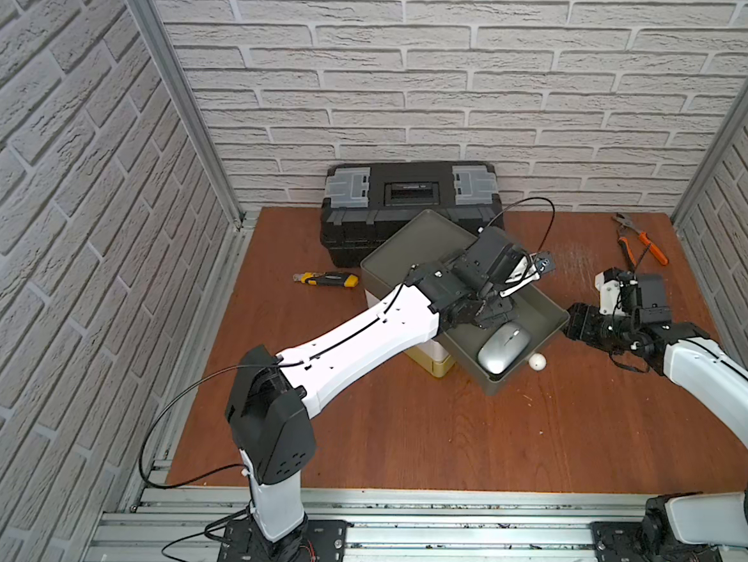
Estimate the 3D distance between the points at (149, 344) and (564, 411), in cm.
81.9
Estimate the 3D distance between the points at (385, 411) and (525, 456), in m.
0.28
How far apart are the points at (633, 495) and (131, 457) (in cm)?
91.2
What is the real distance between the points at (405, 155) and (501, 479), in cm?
73.9
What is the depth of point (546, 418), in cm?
89.6
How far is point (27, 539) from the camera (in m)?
0.63
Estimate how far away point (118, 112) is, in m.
0.80
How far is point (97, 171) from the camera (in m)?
0.75
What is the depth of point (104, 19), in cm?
77.2
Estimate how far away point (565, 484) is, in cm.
82.1
